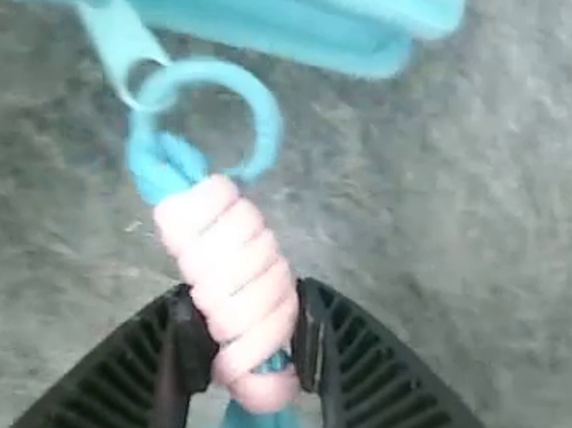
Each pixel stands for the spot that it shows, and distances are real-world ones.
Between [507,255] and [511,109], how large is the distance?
0.044 metres

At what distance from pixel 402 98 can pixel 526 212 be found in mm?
49

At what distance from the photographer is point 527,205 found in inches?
8.26

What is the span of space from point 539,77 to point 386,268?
0.247 ft

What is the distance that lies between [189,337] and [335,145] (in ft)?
0.319

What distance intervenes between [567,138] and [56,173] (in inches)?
5.80

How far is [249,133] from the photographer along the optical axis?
20.5 cm

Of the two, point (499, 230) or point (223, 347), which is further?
point (499, 230)

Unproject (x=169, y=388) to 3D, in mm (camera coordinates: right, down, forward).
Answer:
(-17, 26, 109)

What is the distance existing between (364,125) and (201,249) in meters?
0.094

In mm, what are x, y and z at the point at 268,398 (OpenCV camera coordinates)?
(-3, 32, 128)

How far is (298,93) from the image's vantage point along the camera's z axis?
20.6cm

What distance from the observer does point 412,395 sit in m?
0.103

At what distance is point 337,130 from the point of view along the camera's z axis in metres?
0.206

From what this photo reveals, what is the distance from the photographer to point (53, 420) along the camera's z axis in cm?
9.6

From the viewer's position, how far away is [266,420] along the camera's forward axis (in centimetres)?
13.2

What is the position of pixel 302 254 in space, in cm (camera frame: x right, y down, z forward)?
(0.4, 1.1, 20.0)

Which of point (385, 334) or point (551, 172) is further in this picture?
point (551, 172)

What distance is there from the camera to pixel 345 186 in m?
0.204

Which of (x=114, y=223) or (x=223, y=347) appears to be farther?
(x=114, y=223)

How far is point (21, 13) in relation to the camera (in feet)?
0.650
